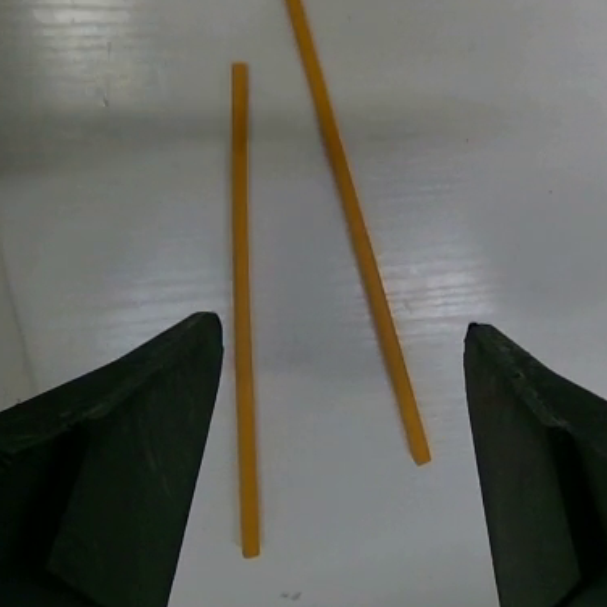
the thin orange stick seen at [309, 57] lateral side: left
the thin orange stick seen at [309, 57] observed depth (millimetres): 195
